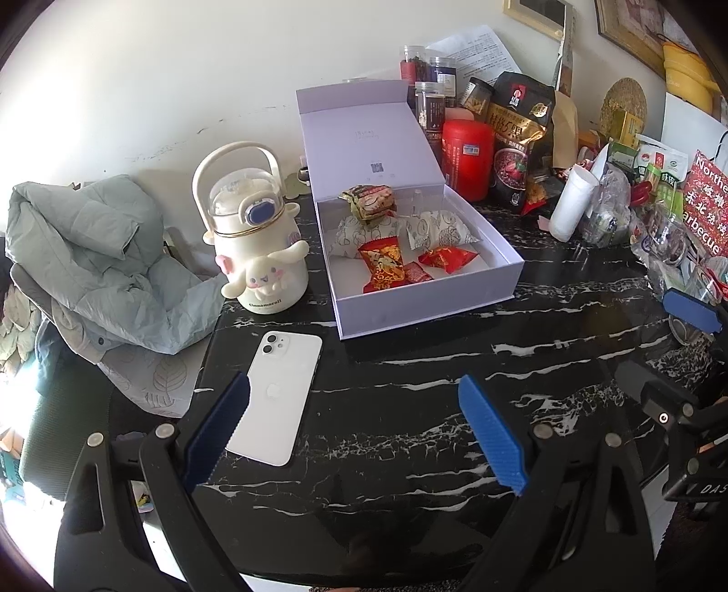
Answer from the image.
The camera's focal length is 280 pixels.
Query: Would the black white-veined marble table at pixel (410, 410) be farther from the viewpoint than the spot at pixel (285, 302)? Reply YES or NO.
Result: NO
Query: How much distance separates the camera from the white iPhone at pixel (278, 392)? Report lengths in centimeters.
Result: around 25.6 cm
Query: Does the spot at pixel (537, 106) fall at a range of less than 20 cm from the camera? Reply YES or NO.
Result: NO
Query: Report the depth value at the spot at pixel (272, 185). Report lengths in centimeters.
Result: around 26.2 cm
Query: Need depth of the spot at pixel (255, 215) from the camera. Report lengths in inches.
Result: around 9.4 in
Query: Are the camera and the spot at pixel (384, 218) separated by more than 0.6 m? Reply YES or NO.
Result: NO
